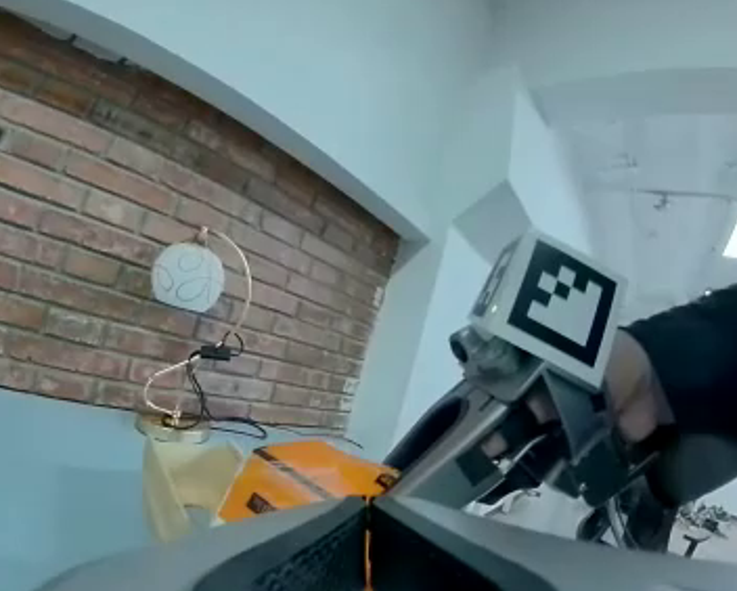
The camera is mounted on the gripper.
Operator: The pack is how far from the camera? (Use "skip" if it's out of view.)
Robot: 158 mm
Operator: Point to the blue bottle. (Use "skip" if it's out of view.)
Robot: skip
